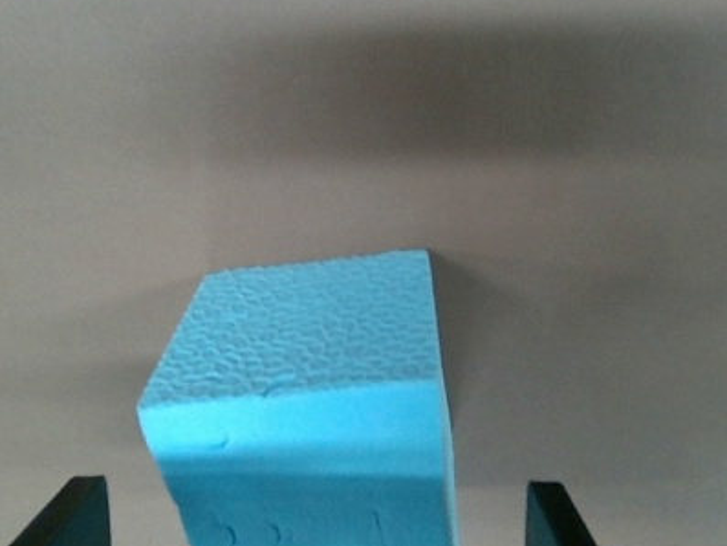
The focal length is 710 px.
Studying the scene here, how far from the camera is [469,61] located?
0.165m

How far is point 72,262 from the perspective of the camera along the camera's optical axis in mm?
192

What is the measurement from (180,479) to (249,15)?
0.104 metres

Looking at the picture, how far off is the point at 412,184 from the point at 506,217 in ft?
0.084

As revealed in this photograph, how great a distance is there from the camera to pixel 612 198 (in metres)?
0.178

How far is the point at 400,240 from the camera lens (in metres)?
0.186

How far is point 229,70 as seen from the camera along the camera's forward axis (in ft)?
0.552

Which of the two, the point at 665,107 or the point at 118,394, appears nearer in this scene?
the point at 665,107

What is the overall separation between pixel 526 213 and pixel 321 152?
5.4cm

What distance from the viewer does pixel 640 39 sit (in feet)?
0.529

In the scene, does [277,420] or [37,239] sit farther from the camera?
[37,239]

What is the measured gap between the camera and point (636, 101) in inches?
6.59

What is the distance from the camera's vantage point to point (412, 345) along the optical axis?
147 mm

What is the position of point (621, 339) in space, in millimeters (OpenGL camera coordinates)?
(71, -18, -196)

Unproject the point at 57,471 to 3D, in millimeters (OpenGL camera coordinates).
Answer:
(-95, -62, -223)

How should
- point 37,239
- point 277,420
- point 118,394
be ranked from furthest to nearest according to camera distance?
1. point 118,394
2. point 37,239
3. point 277,420

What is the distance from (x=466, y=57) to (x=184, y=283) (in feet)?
0.311

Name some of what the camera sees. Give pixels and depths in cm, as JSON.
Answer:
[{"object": "light sky-blue foam cube", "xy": [308, 440], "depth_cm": 14.1}]
